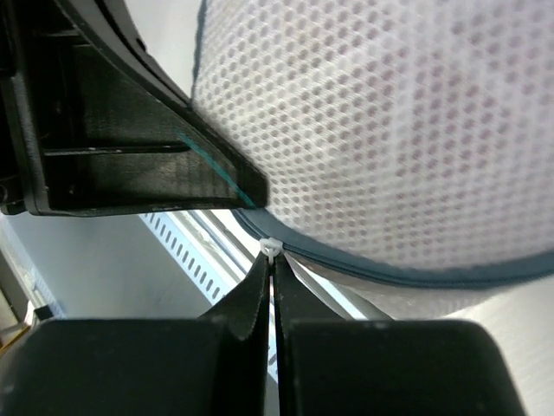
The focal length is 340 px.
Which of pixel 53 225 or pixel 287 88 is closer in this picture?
pixel 287 88

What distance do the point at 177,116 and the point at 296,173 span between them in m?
0.05

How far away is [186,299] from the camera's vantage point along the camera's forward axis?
388mm

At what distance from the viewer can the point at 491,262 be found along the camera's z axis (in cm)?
11.7

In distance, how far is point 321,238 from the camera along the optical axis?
5.16 inches

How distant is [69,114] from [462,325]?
139 millimetres

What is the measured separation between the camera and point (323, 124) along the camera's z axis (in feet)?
0.36

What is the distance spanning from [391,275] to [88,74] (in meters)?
0.13

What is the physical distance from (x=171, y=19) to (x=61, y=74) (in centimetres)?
24.3

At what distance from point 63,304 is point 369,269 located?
2.186ft

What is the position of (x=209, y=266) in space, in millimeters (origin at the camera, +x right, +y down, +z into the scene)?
(-68, 60, 353)

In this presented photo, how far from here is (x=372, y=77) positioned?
0.10m

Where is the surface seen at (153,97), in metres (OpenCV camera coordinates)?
(-0.043, -0.039, 0.118)

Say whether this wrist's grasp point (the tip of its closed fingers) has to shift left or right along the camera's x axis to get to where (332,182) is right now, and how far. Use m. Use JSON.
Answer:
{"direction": "right", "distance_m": 0.022}

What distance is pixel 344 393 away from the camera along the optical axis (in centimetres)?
3.0

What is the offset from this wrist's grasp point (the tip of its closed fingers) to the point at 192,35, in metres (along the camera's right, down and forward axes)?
(-0.074, -0.181, 0.161)

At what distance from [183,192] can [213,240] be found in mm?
217

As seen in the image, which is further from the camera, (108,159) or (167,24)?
(167,24)

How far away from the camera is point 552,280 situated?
184 mm

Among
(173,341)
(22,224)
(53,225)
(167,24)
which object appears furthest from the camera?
(22,224)

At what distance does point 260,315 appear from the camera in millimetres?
81

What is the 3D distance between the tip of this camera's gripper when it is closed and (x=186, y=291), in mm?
266

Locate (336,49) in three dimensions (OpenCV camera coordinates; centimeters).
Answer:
(1.8, -4.7, 10.0)

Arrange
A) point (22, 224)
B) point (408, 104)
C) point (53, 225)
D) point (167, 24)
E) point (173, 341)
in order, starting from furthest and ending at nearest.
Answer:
1. point (22, 224)
2. point (53, 225)
3. point (167, 24)
4. point (408, 104)
5. point (173, 341)

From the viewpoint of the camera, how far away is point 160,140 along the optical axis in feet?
0.41

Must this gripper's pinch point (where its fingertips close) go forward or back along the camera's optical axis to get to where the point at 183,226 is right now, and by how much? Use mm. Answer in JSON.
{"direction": "forward", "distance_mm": 217}

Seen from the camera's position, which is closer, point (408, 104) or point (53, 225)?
point (408, 104)
